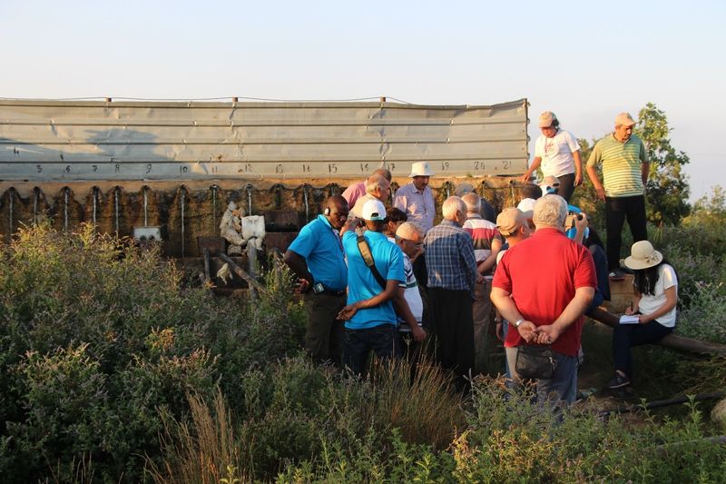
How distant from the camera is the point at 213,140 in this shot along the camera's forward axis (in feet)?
57.1

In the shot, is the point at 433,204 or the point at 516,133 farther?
the point at 516,133

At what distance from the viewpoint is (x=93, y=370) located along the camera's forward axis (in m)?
6.20

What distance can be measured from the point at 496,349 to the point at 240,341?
3488 mm

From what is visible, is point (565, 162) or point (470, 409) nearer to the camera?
point (470, 409)

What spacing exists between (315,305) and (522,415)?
324 cm

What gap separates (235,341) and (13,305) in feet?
5.53

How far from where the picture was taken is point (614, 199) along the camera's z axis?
38.0ft

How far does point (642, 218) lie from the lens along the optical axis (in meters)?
11.6

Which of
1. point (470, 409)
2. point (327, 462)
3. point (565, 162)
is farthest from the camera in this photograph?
point (565, 162)

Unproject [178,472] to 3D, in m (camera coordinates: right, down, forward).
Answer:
(-1.15, 1.44, 5.77)

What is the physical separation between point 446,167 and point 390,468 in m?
12.5

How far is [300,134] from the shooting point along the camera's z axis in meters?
17.6

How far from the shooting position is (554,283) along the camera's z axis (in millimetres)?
6246

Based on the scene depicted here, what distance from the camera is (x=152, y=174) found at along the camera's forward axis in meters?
17.2

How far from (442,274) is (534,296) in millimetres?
2117

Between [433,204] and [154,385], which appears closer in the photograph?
[154,385]

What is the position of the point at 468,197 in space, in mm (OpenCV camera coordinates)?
(1115, -469, 9734)

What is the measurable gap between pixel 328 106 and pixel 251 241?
435 cm

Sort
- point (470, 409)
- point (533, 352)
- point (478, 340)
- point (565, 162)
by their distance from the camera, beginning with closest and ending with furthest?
point (533, 352), point (470, 409), point (478, 340), point (565, 162)

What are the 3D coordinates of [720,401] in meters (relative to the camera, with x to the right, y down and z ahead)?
(3.03, 1.36, 7.84)

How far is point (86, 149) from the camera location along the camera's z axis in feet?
56.3

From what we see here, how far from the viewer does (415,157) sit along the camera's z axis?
701 inches
